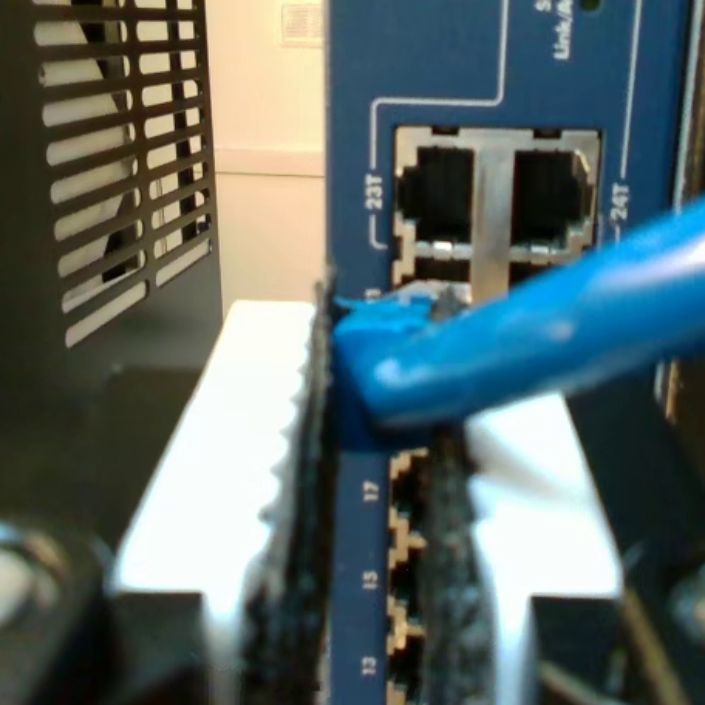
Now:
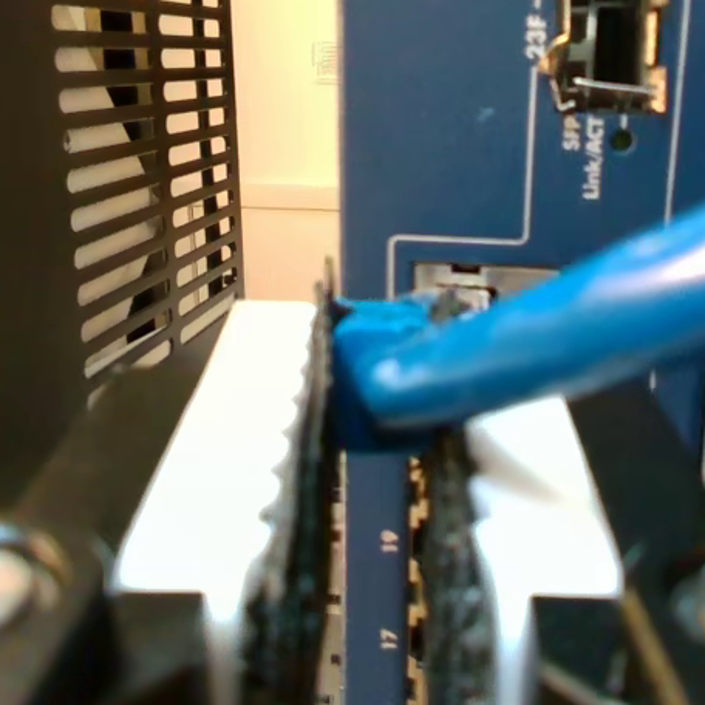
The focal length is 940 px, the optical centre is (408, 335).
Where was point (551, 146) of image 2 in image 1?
[524, 7]
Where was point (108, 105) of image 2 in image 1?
[82, 41]
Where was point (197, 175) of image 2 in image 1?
[169, 118]
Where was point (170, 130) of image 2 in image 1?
[143, 70]
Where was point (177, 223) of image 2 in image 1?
[151, 164]
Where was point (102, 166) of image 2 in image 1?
[77, 101]
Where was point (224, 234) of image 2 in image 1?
[198, 179]
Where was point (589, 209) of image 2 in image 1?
[560, 69]
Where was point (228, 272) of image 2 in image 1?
[201, 219]
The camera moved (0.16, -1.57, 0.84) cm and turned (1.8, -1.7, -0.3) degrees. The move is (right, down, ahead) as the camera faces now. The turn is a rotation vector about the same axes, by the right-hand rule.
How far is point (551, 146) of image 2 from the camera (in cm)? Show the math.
Same point in image 1: (524, 7)
Lens distortion: small
Without the rotation = (524, 7) rotated by (-1.8, 1.7, 0.3) degrees = (553, 39)
Shift in y = 39 - 146 = -107 px
Pixels from centre = 39 - 335 = -296 px
Depth = (focal length * move down - pixels from centre * move ahead) / shift = (940 * (-1.57) - (-296) * 0.84) / (-107) = (-1475.8 - (-248.64)) / (-107) = -1227.16 / (-107) = 11.5 cm
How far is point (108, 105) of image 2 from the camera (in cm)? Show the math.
Same point in image 1: (82, 41)
Lens distortion: small
Without the rotation = (82, 41) rotated by (-1.8, 1.7, 0.3) degrees = (117, 74)
Shift in y = 74 - 105 = -31 px
Pixels from centre = 74 - 335 = -261 px
Depth = (focal length * move down - pixels from centre * move ahead) / shift = (940 * (-1.57) - (-261) * 0.84) / (-31) = (-1475.8 - (-219.24)) / (-31) = -1256.56 / (-31) = 40.5 cm
